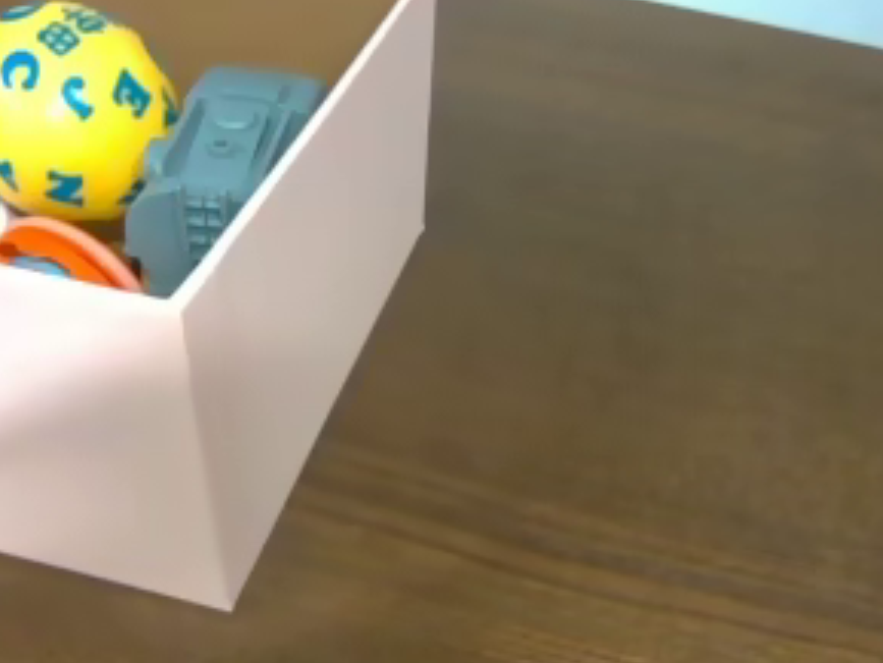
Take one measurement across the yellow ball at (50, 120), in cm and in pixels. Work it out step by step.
Physical size ≈ 6.2 cm
Endpoints: (10, 202), (102, 17)
Size in the image = sqrt((102 - 10)^2 + (202 - 17)^2) = 207 px
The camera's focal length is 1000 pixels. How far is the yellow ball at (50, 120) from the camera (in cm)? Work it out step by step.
Distance = focal length * physical size / size in the image = 1000 * 6.2 / 207 = 30.0 cm
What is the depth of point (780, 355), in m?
0.361
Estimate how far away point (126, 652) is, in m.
0.248
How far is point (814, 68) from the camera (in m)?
0.543
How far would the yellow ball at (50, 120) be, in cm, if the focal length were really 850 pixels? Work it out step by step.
Distance = focal length * physical size / size in the image = 850 * 6.2 / 207 = 25.5 cm
